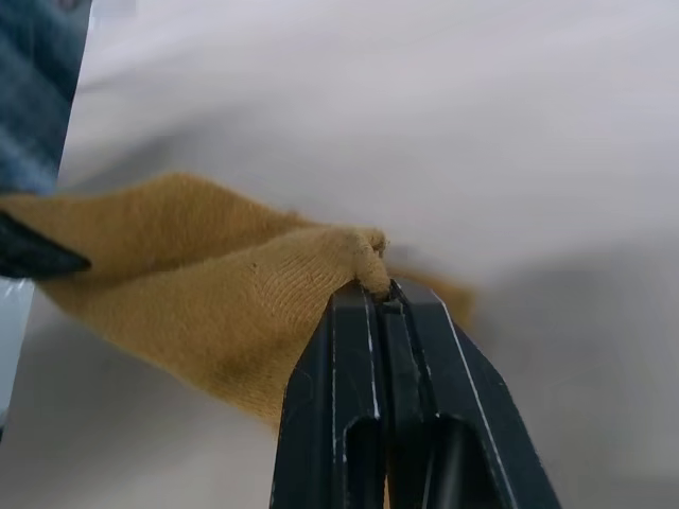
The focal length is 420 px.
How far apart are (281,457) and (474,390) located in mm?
28

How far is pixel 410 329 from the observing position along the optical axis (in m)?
0.070

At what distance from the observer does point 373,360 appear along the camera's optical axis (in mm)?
64

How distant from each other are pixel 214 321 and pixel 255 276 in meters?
0.018

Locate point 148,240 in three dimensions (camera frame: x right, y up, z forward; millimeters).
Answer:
(-69, 5, 154)

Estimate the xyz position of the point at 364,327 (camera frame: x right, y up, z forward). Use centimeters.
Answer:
(0.5, -1.2, 6.9)

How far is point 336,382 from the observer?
6.0 centimetres

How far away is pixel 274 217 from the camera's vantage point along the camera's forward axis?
14.6 cm

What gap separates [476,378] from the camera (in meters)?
0.062

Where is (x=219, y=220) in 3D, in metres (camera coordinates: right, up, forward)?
(-0.039, 0.012, 0.142)

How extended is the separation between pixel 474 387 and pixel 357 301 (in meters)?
0.025

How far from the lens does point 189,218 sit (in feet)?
0.469

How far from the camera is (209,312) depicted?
0.115m

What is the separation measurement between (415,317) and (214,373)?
0.230 ft

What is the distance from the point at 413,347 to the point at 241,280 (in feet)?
0.189

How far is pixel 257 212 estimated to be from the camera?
14.2 cm

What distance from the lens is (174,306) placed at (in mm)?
131

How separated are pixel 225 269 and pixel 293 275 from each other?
0.092 ft
